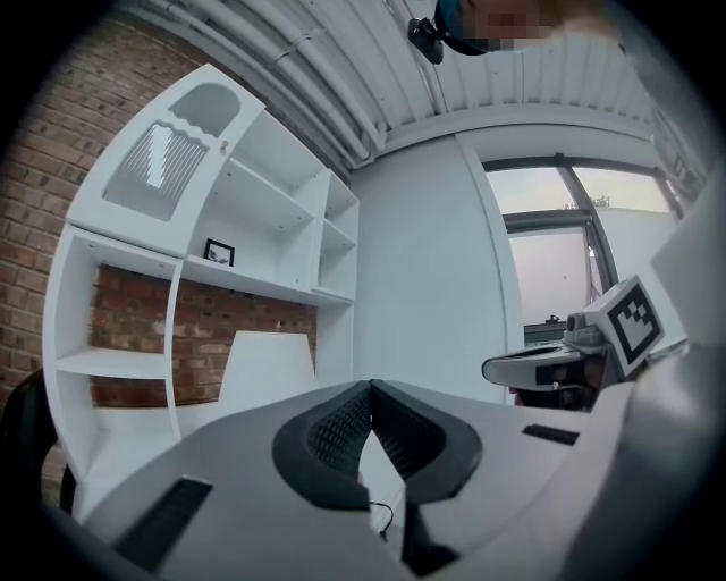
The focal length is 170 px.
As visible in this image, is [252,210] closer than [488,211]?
Yes

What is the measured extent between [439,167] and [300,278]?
1.31 meters

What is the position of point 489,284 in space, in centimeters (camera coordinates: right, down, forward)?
(68.1, -4.0, 82.1)

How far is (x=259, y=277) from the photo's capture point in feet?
1.44

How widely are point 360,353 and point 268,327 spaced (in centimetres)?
63.1

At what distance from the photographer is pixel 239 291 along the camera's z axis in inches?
25.07

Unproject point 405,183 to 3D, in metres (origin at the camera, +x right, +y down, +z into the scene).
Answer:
(0.321, -0.862, 1.212)

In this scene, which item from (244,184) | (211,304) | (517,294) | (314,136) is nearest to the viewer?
(244,184)

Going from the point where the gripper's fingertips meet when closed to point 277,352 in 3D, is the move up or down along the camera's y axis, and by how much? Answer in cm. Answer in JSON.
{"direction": "down", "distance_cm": 5.3}

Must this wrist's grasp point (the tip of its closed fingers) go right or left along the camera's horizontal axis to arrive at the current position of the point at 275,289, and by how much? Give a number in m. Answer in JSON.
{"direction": "left", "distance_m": 0.320}

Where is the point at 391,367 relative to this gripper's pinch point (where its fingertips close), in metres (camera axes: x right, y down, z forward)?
(0.158, 0.416, 0.896)

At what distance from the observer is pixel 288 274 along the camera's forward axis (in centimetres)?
67.2

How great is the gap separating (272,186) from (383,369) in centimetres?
109.4

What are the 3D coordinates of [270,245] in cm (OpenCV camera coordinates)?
(-43.3, -21.0, 71.4)

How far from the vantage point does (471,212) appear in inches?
36.69

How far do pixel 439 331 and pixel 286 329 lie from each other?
0.83m

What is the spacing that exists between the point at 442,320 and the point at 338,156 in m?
1.67

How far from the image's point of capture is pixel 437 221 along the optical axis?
1.03 metres

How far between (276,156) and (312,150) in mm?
675

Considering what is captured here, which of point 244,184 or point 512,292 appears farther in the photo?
point 512,292

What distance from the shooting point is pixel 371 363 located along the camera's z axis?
1.08 metres

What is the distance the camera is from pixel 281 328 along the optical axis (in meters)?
0.80

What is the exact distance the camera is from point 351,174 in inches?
60.83

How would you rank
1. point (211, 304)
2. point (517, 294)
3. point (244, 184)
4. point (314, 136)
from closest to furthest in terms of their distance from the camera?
point (244, 184) → point (211, 304) → point (517, 294) → point (314, 136)

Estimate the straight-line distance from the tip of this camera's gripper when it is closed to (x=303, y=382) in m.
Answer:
0.25

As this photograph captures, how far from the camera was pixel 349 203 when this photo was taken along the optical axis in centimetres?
97.2

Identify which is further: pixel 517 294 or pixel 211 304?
pixel 517 294
